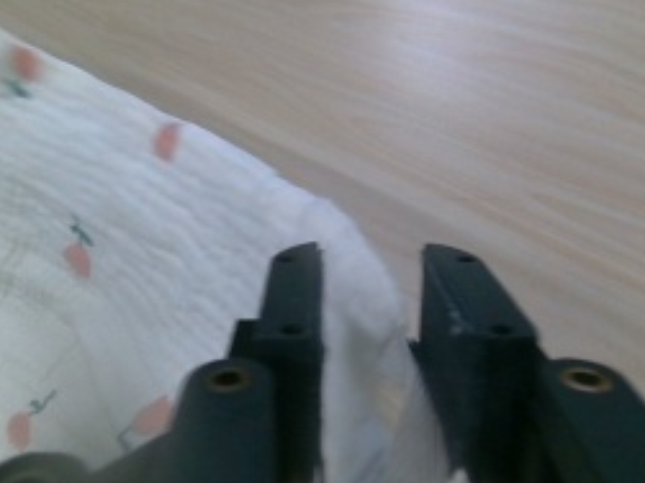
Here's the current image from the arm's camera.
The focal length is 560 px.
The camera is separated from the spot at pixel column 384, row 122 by 28 centimeters.
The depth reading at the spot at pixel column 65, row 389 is 21 centimeters.
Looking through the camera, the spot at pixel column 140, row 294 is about 21 centimeters away.
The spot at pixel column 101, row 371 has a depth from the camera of 21 centimeters.
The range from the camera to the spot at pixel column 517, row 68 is 29 centimeters.
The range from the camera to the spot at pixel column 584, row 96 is 27 centimeters.
